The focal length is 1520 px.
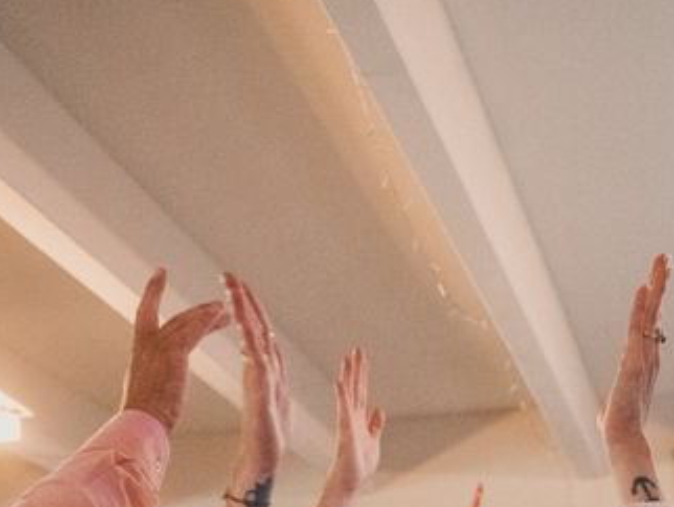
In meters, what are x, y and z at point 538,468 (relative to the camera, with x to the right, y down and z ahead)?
(0.89, 0.95, 6.63)

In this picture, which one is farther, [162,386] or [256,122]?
[256,122]

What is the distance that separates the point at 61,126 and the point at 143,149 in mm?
290

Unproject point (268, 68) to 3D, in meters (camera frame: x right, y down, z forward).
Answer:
(-0.15, -0.41, 3.43)

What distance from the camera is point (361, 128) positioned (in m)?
3.73

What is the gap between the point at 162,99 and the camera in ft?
11.9

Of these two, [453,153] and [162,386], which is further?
[453,153]

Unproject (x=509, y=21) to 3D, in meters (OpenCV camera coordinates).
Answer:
(0.37, -0.50, 3.24)

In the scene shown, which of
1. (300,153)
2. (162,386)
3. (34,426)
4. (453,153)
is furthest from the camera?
(34,426)

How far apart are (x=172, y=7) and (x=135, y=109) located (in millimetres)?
556

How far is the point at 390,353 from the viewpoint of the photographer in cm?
576

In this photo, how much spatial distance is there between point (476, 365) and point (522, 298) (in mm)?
1883

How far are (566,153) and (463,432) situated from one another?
3.03m

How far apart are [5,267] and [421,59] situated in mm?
2242

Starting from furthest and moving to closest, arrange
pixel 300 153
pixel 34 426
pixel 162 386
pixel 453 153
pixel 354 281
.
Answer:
pixel 34 426 → pixel 354 281 → pixel 300 153 → pixel 453 153 → pixel 162 386

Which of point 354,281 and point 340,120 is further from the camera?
point 354,281

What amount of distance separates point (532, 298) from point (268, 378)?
246 cm

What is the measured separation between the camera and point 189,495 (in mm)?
6953

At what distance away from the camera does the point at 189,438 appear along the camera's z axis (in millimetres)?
7065

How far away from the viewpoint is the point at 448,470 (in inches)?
264

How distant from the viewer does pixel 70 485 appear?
1.30m

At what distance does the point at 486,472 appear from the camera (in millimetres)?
6679

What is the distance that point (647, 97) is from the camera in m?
3.62
